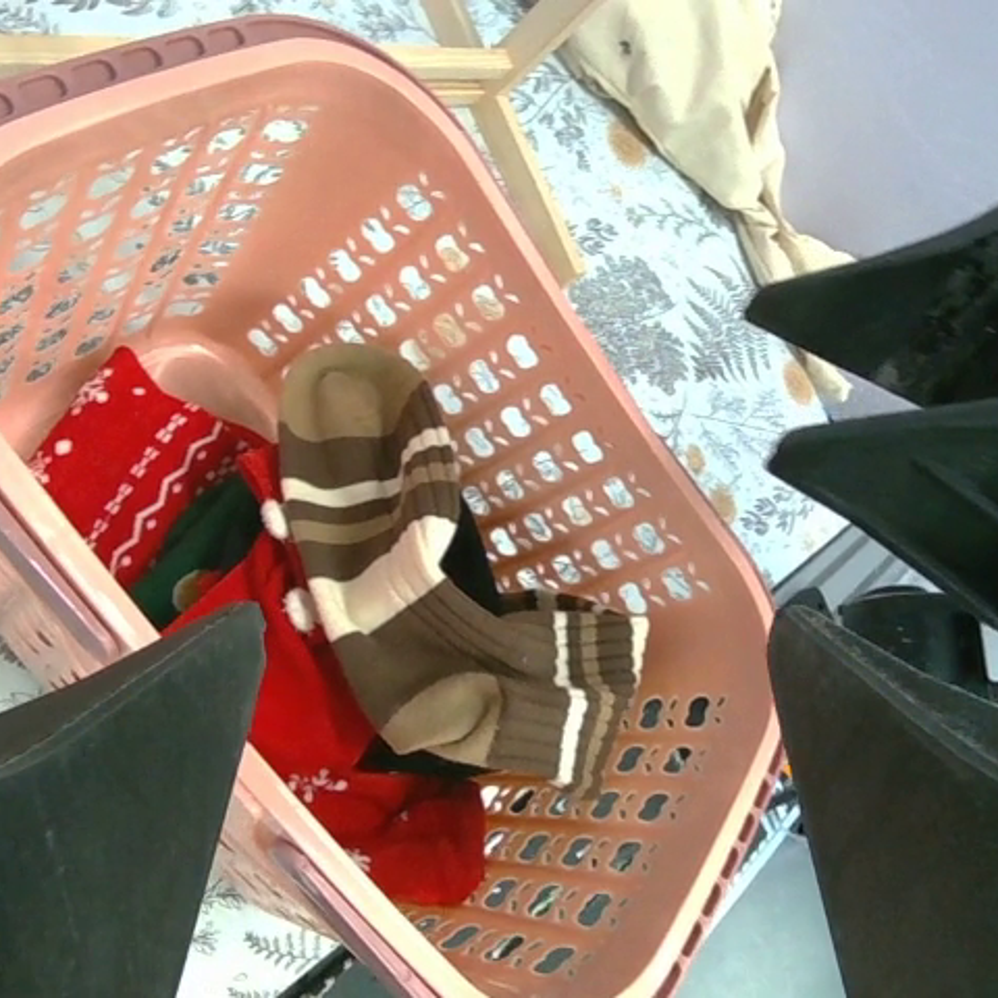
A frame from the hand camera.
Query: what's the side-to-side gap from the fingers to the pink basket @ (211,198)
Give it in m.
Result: left by 0.108 m
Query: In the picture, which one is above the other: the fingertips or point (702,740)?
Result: the fingertips
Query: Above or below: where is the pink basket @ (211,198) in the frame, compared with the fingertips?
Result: above
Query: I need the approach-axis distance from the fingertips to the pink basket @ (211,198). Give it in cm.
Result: 19.6 cm
